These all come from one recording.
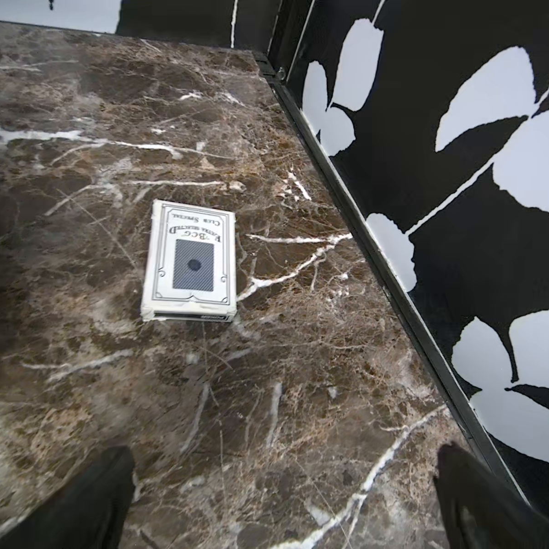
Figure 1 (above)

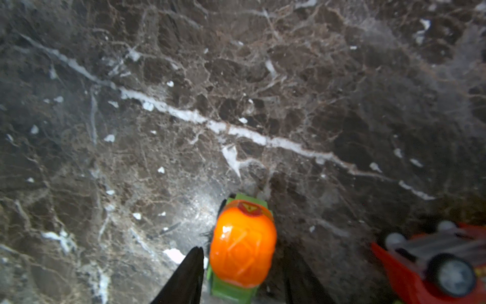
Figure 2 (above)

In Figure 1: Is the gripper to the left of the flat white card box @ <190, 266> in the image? No
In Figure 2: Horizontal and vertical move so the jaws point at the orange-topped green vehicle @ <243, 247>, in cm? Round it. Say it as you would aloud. Zero centimetres to the right / three centimetres up
